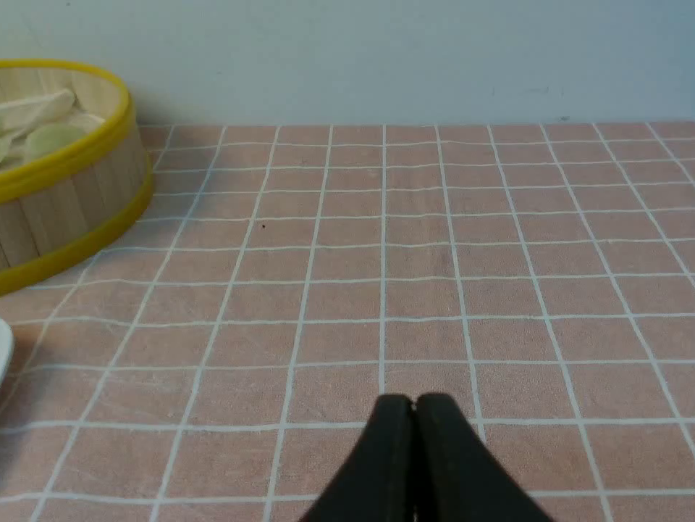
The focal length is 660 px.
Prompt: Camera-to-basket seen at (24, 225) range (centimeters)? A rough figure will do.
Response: 42 cm.

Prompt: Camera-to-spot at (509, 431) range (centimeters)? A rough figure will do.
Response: 30 cm.

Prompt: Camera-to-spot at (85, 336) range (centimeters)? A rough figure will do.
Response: 38 cm.

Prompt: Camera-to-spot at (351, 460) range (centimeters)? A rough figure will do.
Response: 9 cm.

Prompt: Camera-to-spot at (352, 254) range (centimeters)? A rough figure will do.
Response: 44 cm.

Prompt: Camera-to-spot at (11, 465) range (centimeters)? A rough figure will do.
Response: 31 cm.

